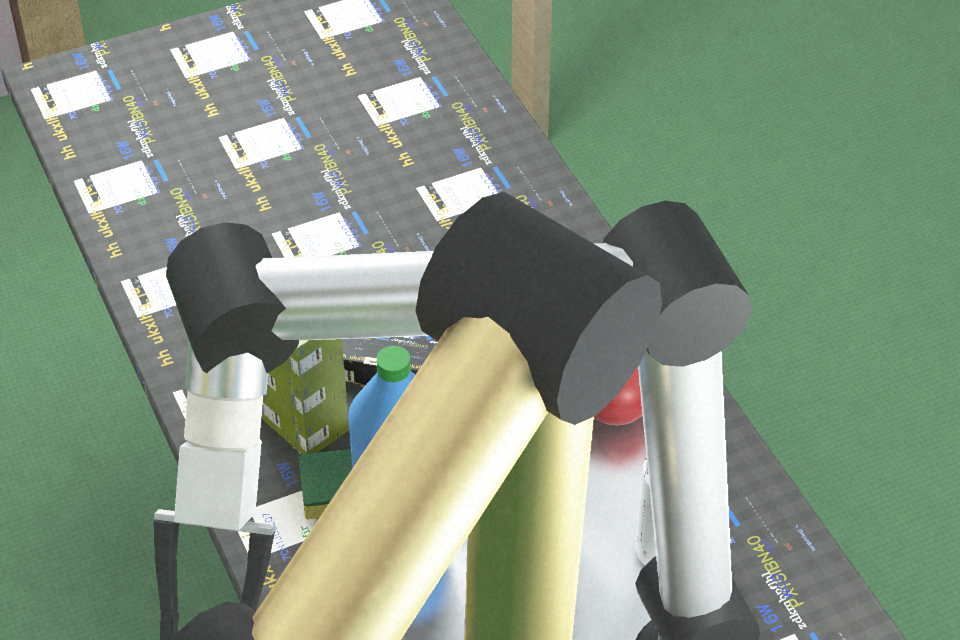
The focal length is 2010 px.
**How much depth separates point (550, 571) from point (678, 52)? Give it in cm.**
238 centimeters.

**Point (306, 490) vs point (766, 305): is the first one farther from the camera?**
No.

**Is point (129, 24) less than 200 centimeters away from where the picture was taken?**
No.

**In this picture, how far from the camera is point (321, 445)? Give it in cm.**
212 centimeters.

